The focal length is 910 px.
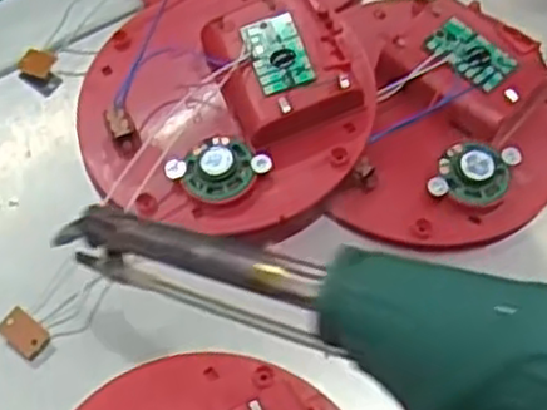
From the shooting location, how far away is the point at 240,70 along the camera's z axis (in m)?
0.37

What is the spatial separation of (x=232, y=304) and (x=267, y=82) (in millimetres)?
124

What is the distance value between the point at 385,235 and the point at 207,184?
7.5cm

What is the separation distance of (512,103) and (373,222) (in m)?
0.08

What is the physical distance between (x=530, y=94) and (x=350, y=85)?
0.08 metres

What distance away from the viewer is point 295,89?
1.199ft

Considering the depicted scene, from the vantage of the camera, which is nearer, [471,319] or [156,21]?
[471,319]

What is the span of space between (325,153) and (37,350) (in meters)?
0.14

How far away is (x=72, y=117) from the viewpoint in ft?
1.29

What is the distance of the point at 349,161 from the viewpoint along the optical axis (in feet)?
1.20

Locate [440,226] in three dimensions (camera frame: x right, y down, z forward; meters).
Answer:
(0.066, 0.008, 0.368)

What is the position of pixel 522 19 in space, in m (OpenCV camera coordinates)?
(0.115, -0.086, 0.435)

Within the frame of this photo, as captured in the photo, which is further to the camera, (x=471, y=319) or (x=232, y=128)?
(x=232, y=128)

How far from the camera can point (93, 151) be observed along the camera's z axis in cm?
38.2

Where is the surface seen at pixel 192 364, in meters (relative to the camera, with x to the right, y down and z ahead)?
(-0.030, 0.059, 0.336)

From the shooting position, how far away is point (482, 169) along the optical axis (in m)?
0.37

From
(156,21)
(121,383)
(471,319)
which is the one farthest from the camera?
(156,21)

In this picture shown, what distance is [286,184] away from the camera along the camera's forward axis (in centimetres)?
36.0

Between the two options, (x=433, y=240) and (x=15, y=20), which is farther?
(x=15, y=20)

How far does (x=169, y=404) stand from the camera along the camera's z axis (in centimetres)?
32.8

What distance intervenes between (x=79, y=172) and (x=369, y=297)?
18.8 cm

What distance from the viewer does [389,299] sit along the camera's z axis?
0.23m

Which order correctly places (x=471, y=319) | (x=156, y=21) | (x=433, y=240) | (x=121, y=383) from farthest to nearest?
(x=156, y=21), (x=433, y=240), (x=121, y=383), (x=471, y=319)
